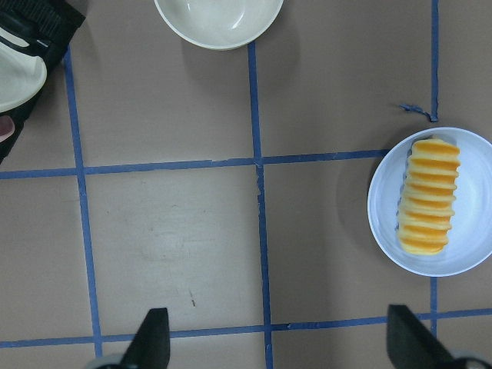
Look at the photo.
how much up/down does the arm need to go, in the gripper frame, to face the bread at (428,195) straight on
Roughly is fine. up by 12 millimetres
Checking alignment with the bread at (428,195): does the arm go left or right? right
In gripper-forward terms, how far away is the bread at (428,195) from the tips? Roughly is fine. 295 millimetres
